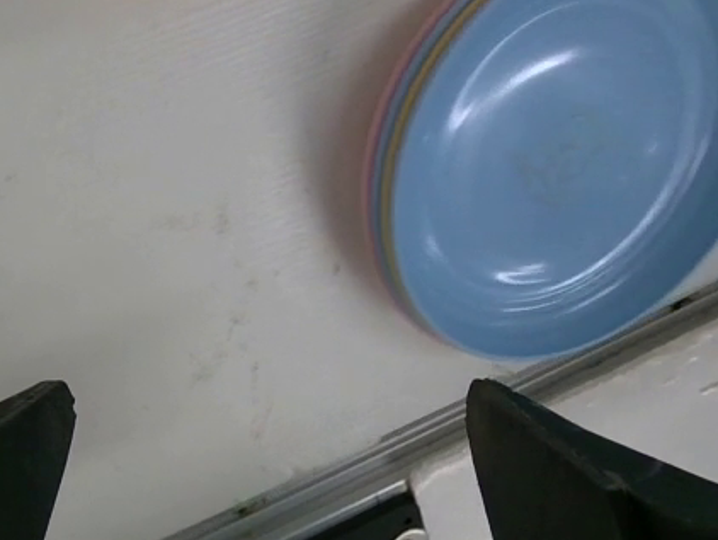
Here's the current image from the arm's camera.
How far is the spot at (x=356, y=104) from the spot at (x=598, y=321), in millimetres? 173 millimetres.
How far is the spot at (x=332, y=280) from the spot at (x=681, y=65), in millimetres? 190 millimetres.
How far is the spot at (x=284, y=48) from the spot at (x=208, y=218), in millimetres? 80 millimetres.
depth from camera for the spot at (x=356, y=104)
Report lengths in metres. 0.310 metres.
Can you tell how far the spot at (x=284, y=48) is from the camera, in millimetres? 288 millimetres.
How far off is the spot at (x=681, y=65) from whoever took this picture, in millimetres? 330 millimetres.
